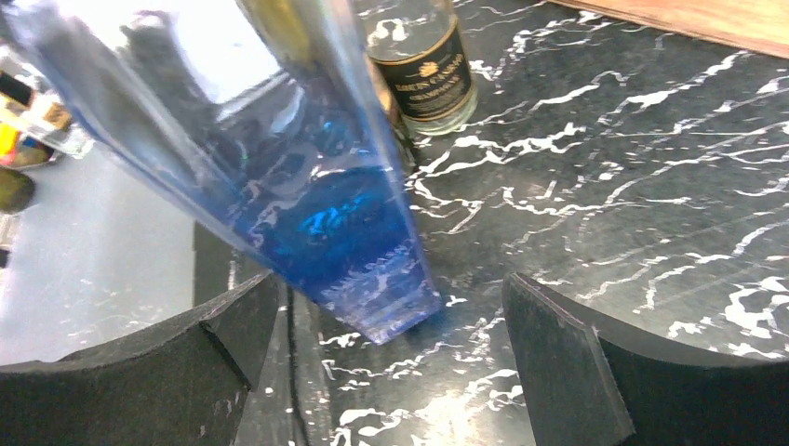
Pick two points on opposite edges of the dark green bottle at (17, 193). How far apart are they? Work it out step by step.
Actual size ≈ 6.9 cm
Endpoints: (17, 171), (17, 212)
Size in pixels = 212 - 171 = 41 px
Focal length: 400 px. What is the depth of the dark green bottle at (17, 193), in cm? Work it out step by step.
Distance = focal length * actual size / size in pixels = 400 * 6.9 / 41 = 67.3 cm
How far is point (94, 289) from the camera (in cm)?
52.1
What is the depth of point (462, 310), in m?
0.337
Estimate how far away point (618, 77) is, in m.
0.369
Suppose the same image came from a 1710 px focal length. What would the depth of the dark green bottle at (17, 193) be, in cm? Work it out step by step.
Distance = focal length * actual size / size in pixels = 1710 * 6.9 / 41 = 287.8 cm
